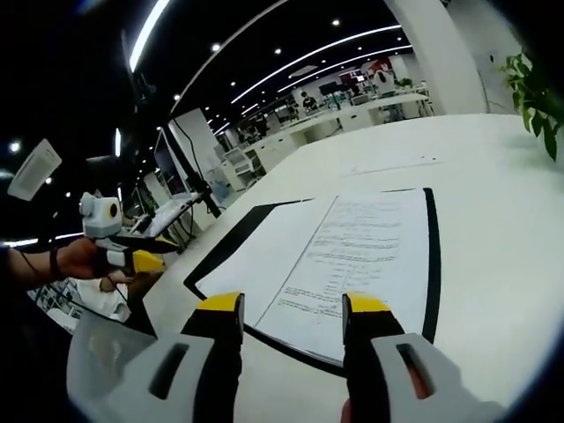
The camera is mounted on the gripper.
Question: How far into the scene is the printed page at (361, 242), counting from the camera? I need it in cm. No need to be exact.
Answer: Around 25 centimeters.

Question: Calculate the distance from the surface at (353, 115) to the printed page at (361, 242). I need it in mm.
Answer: It's about 2210 millimeters.

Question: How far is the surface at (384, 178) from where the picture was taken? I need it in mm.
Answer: Depth: 377 millimeters.

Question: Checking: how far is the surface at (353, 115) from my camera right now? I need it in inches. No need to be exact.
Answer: Approximately 76 inches.

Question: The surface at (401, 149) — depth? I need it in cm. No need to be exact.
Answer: It's roughly 47 centimeters from the lens.

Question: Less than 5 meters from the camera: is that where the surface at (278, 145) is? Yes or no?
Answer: yes

